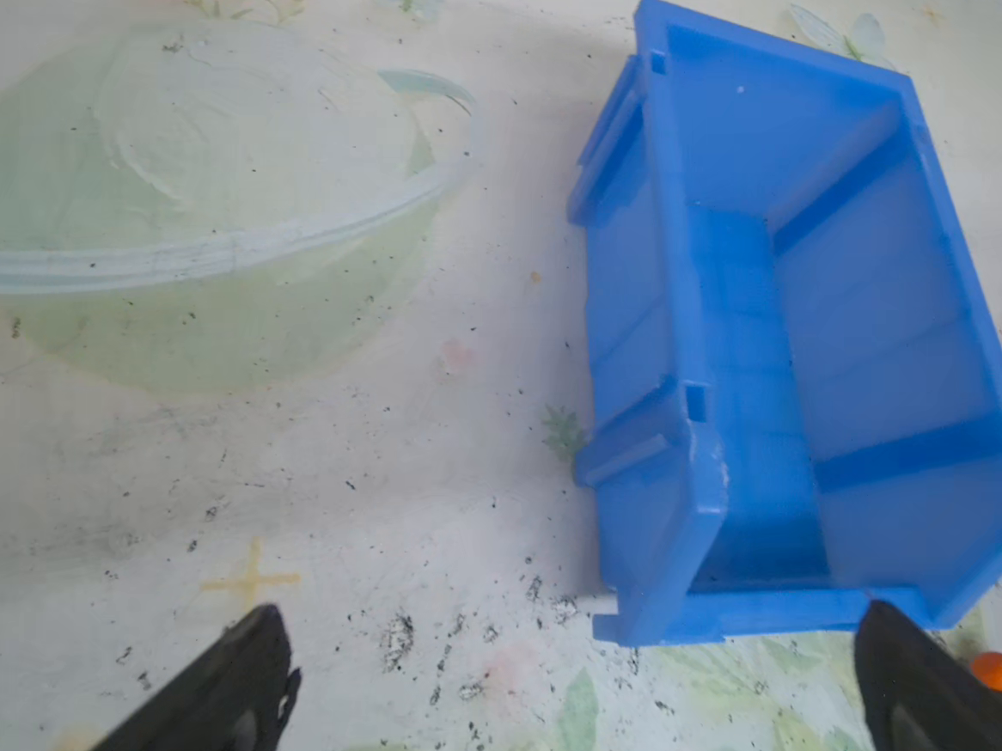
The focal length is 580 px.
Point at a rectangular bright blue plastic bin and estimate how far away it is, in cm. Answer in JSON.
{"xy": [811, 467], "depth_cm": 32.3}
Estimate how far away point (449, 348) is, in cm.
28.5
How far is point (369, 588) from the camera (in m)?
0.24
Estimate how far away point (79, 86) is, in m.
0.28
